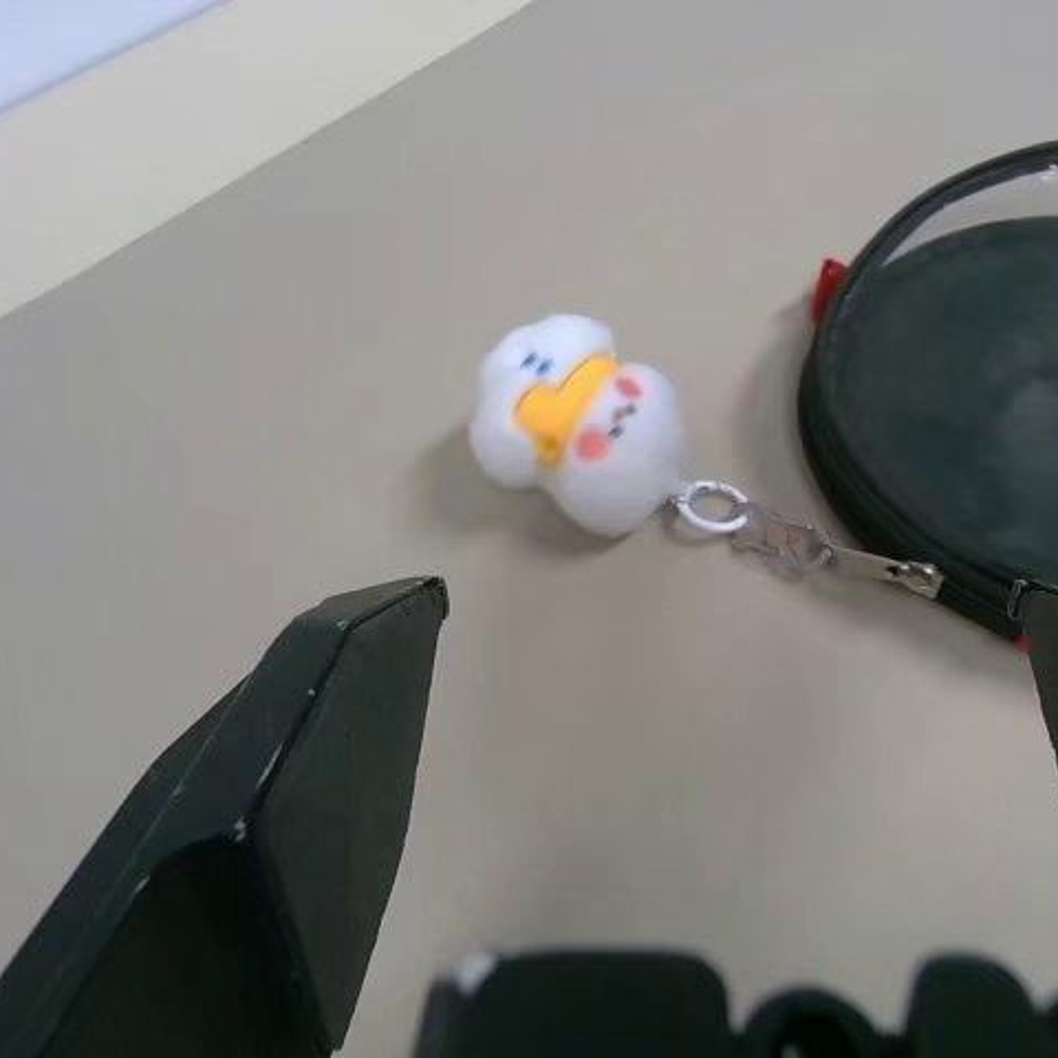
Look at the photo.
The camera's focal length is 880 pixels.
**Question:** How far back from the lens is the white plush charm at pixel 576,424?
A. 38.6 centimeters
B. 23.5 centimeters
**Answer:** B

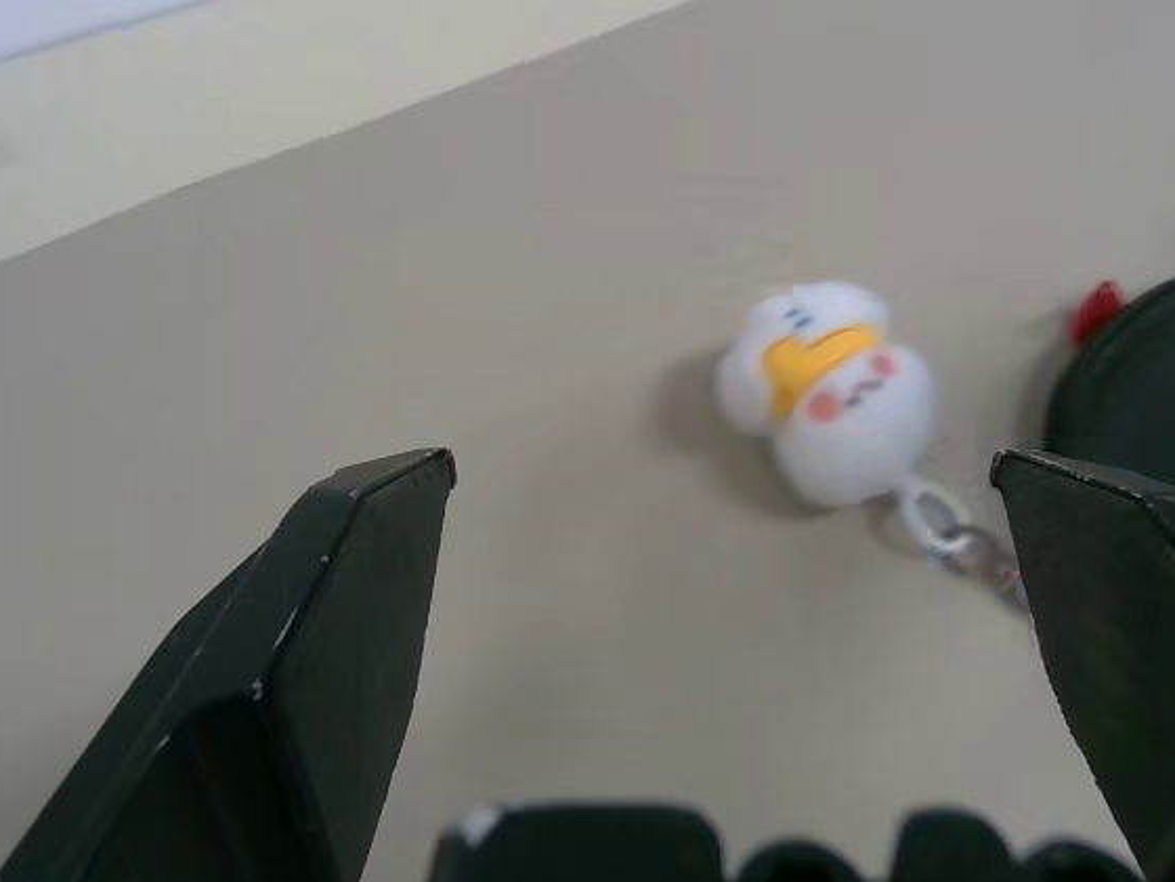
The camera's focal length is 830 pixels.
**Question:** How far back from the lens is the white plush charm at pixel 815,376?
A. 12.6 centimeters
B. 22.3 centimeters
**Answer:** B

